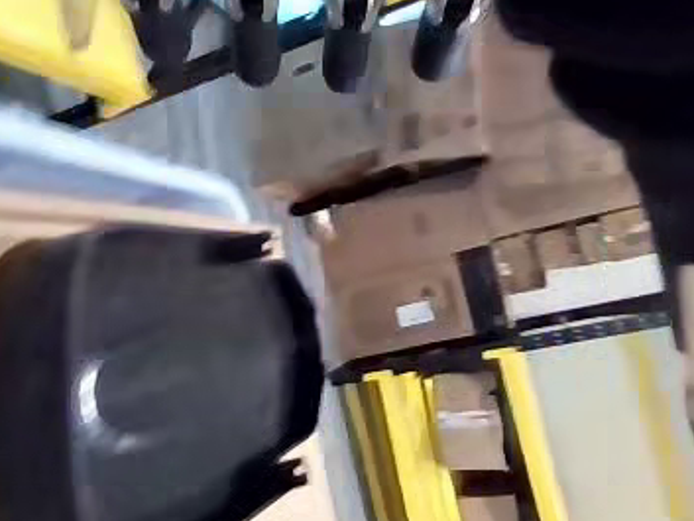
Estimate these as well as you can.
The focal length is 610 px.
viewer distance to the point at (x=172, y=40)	15.7 cm.
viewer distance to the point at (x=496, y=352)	161.2 cm.
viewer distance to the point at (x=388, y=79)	132.1 cm.
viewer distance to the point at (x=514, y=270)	165.2 cm.
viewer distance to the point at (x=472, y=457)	163.7 cm.
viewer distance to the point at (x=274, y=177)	143.7 cm.
